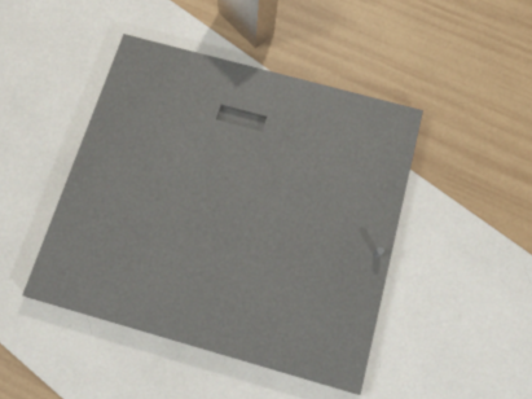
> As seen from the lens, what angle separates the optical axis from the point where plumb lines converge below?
Around 19 deg.
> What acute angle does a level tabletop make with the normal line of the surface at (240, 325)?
Around 90 deg.
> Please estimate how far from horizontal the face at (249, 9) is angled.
Around 90 deg.
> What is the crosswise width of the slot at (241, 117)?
Around 1.2 centimeters.
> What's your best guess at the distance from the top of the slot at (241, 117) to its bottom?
Around 0.4 centimeters.
